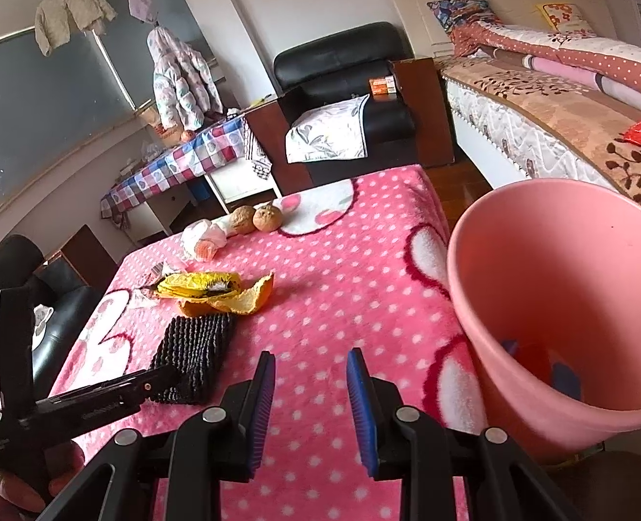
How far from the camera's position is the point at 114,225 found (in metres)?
1.824

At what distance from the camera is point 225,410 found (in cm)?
7.6

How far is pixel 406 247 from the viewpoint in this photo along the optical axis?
24.8cm

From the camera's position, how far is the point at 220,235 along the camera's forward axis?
35.8 centimetres

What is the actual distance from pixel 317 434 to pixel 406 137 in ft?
4.400

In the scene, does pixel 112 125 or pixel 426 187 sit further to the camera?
pixel 112 125

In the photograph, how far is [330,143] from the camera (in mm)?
1292

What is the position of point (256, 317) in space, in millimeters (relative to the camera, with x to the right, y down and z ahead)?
(-58, 51, 262)

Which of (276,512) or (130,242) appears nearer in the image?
(276,512)

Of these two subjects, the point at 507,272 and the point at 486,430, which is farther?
the point at 507,272

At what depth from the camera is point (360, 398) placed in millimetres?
88

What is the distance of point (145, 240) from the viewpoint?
2.013 meters

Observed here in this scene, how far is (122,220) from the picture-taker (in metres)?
1.817

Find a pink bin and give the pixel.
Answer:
(575,311)

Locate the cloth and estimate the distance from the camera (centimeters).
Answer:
(333, 301), 24.4 centimeters

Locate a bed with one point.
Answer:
(575, 122)

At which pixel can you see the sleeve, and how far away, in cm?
[194, 355], 23.6 cm

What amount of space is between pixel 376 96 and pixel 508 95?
95.4cm

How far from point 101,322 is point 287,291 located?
0.326 m

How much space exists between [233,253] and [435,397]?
290mm

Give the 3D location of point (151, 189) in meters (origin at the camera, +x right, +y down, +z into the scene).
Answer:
(-1.054, -0.467, 1.640)
